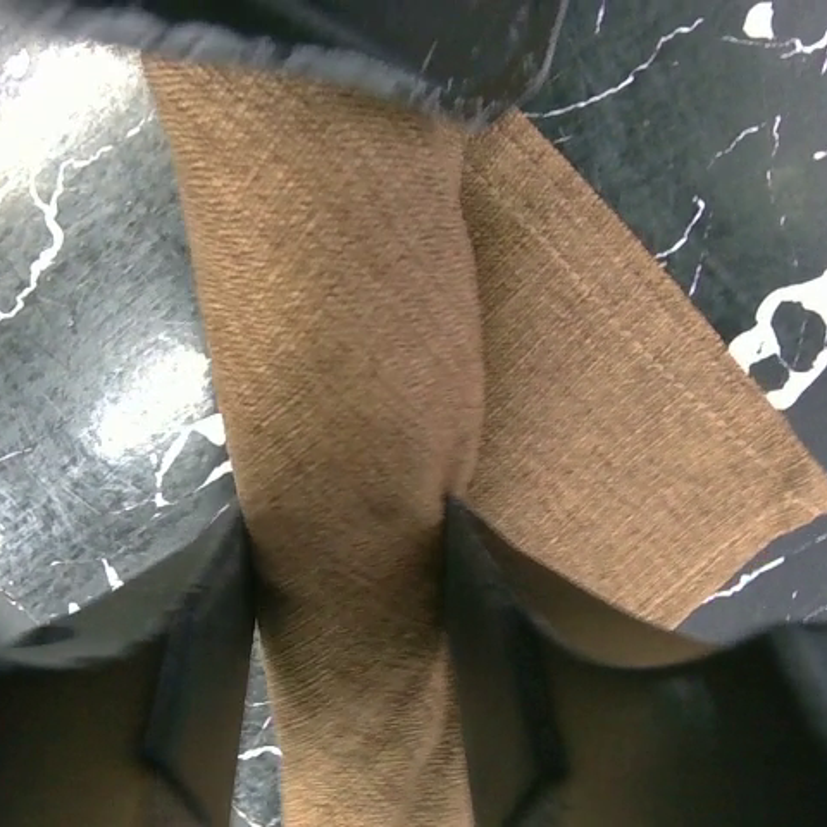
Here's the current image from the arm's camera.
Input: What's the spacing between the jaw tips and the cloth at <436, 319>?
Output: 2 inches
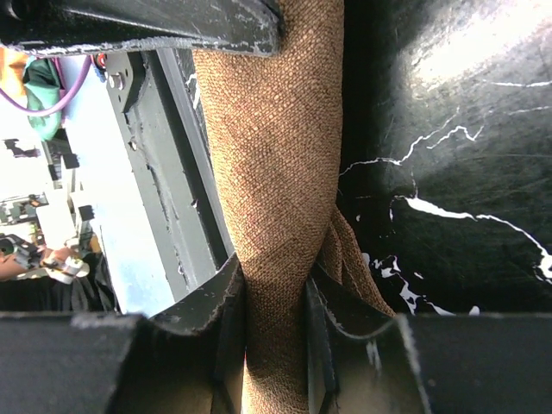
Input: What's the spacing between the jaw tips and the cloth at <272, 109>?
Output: 3 inches
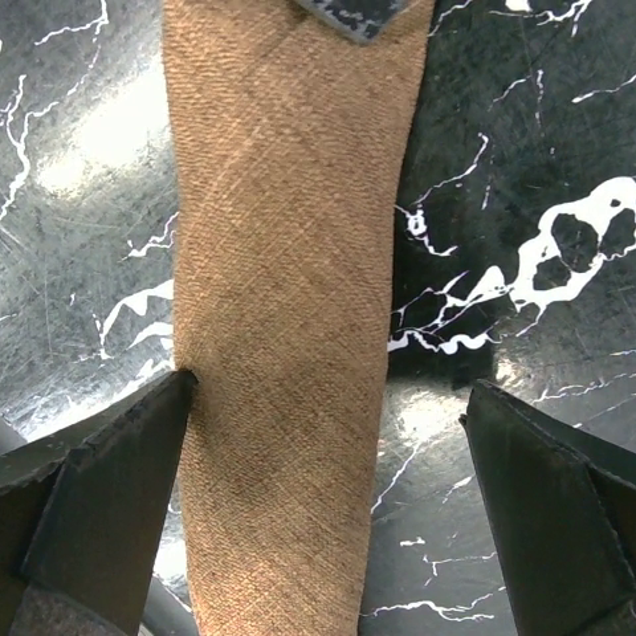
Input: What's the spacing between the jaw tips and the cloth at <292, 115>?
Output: 3 inches
